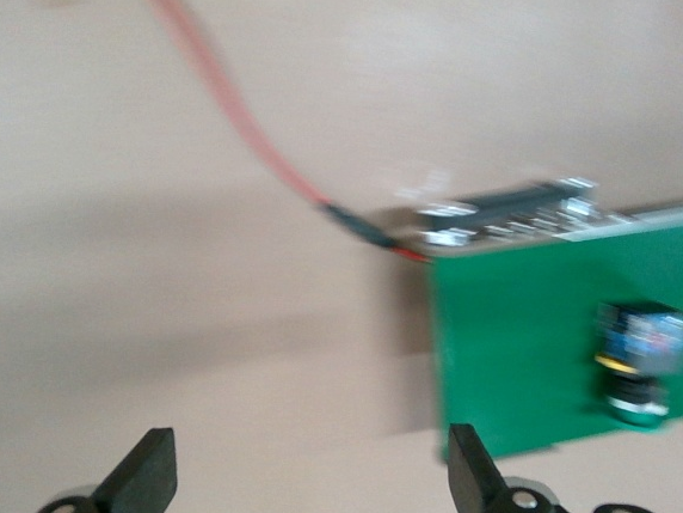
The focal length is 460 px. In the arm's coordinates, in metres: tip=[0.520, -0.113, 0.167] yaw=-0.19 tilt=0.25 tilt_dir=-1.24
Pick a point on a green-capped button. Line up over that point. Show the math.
Green-capped button: at (639, 365)
Where the gripper would land: (298, 275)
Gap right in the image ~ 0.205 m
Gap up in the image ~ -0.041 m
Image right, in the arm's axes = (cos(yaw), sin(yaw)) = (cos(-0.19), sin(-0.19)) = (0.982, -0.189)
Image up, in the arm's axes = (-sin(yaw), cos(yaw)) = (0.189, 0.982)
Move = gap right * image right + gap up * image up = 0.205 * (0.982, -0.189) + (-0.041) * (0.189, 0.982) = (0.194, -0.079) m
Goal = tip + move = (0.520, -0.113) + (0.194, -0.079) = (0.714, -0.192) m
Length of the move = sqrt(0.194**2 + (-0.079)**2) = 0.209 m
Lined up already (within 0.02 m)? 0.209 >= 0.02, so no
